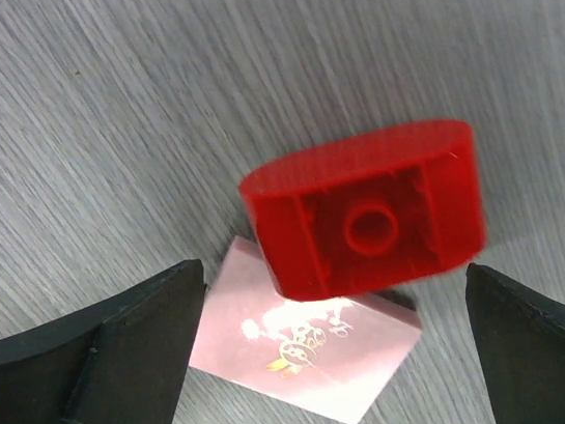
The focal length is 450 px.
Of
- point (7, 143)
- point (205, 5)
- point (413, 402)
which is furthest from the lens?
point (413, 402)

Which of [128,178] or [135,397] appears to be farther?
[128,178]

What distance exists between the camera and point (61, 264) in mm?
167

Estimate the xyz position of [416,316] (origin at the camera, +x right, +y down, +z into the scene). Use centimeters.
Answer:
(4.9, 3.8, 15.9)

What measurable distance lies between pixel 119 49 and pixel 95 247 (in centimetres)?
6.7

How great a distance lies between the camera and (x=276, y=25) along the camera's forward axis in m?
0.132

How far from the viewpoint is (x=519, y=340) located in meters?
0.099

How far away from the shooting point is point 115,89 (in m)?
0.143

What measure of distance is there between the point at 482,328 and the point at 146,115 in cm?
12.1

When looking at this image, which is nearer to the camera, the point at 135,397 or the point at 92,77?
the point at 135,397

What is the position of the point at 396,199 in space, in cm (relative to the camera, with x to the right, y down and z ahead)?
(2.8, -0.3, 10.8)

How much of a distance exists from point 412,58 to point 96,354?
112 mm

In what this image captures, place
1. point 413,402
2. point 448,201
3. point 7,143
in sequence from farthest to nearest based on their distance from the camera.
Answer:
1. point 413,402
2. point 7,143
3. point 448,201

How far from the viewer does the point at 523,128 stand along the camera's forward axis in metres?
0.135

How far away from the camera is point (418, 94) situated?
0.134 metres

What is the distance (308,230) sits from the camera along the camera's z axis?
0.107 m

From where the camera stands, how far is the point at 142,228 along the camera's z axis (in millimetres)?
159

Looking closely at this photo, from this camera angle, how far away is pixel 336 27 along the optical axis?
5.13 inches

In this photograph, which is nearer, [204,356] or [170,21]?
[170,21]

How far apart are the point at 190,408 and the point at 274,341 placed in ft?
0.190

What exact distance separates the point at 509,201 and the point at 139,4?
0.426 feet

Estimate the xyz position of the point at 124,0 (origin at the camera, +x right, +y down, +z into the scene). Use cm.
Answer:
(-4.4, -6.0, 13.4)
